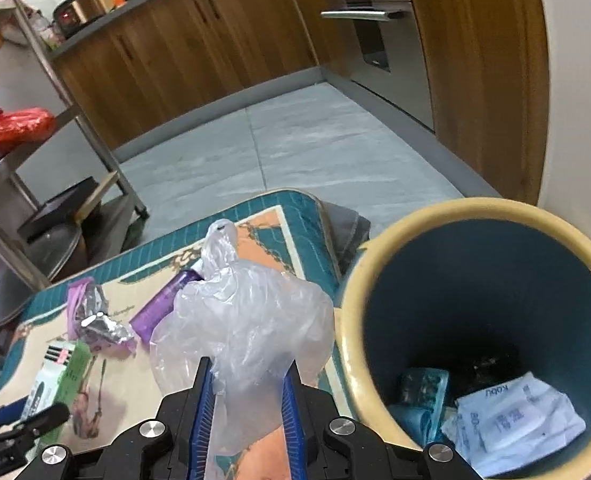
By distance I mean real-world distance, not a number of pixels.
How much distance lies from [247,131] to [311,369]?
1.325 metres

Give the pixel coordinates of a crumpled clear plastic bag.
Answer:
(248, 323)

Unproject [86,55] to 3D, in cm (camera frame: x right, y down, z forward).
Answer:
(-98.6, -99.1, 121.8)

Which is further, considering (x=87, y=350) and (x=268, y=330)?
(x=87, y=350)

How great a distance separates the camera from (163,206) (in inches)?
41.55

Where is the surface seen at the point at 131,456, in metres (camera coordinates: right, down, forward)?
(-0.036, 0.048, 0.055)

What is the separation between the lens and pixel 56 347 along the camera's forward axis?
23.5cm

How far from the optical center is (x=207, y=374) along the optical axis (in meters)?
0.102

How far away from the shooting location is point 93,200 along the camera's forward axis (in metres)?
0.748

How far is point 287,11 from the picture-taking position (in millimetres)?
1328

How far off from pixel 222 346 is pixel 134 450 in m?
0.056

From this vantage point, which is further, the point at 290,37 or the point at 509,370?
the point at 290,37

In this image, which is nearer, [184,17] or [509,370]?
[509,370]

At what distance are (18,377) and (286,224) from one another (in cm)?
43.7

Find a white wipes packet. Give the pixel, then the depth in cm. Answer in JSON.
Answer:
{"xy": [509, 413], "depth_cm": 25.2}

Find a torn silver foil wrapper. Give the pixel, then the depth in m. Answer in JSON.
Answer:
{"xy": [99, 328], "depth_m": 0.305}

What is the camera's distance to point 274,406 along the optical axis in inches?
4.41

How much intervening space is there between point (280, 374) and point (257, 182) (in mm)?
897

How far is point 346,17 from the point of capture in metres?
0.760

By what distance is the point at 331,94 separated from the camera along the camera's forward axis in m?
1.405
